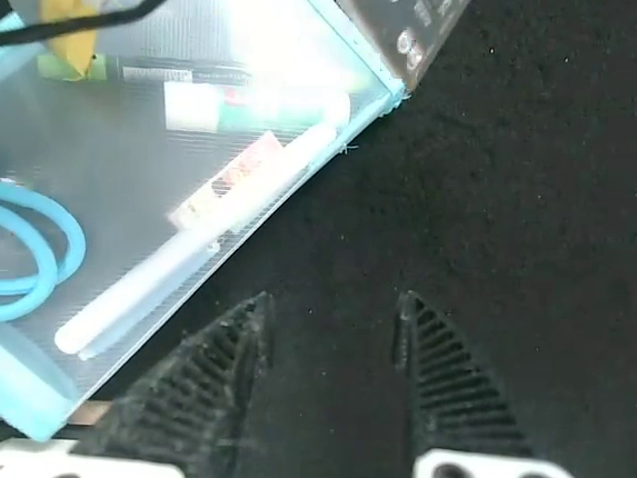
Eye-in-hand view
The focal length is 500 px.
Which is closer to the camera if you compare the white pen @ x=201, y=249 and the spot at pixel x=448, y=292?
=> the white pen @ x=201, y=249
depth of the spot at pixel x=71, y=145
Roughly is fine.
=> 0.21 meters
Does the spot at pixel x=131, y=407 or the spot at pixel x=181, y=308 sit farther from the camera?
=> the spot at pixel x=181, y=308
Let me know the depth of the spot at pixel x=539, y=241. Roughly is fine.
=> 0.28 meters
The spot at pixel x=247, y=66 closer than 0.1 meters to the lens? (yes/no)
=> no
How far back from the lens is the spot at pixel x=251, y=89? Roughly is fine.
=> 0.24 meters
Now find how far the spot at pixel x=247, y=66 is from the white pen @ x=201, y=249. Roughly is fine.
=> 0.09 meters
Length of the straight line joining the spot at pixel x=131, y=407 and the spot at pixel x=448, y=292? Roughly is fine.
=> 0.20 meters
